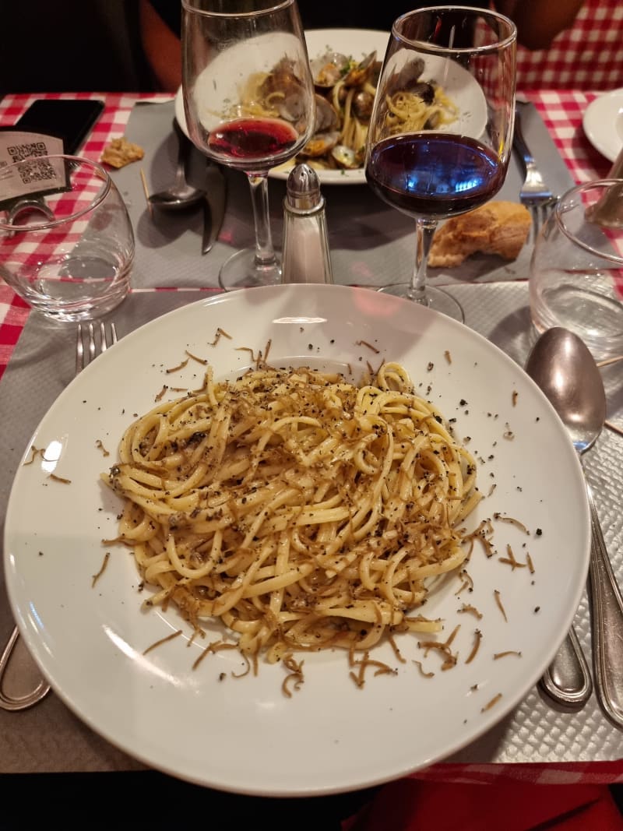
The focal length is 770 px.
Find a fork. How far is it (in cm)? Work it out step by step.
Location: (533, 181)
Endpoints: (515, 107), (536, 237)
Size in the image = sqrt((536 - 515)**2 + (237 - 107)**2) = 132 px
True size ~ 11.0 cm
Depth = focal length * true size / size in the image = 770 * 11.0 / 132 = 64.2 cm
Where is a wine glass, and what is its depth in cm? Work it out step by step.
Location: (440, 126)
Endpoints: (415, 301), (458, 7)
Size in the image = sqrt((458 - 415)**2 + (301 - 7)**2) = 297 px
True size ~ 18.6 cm
Depth = focal length * true size / size in the image = 770 * 18.6 / 297 = 48.2 cm
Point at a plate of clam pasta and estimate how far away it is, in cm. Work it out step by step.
Location: (355, 99)
Endpoints: (175, 107), (482, 96)
Size in the image = sqrt((482 - 175)**2 + (107 - 96)**2) = 307 px
True size ~ 25.4 cm
Depth = focal length * true size / size in the image = 770 * 25.4 / 307 = 63.7 cm
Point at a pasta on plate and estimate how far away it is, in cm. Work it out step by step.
Location: (295, 506)
Endpoints: (125, 503), (471, 509)
Size in the image = sqrt((471 - 125)**2 + (509 - 503)**2) = 346 px
True size ~ 19.7 cm
Depth = focal length * true size / size in the image = 770 * 19.7 / 346 = 43.8 cm
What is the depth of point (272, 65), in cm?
52.1
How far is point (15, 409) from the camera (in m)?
0.505
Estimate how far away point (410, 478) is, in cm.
44.7
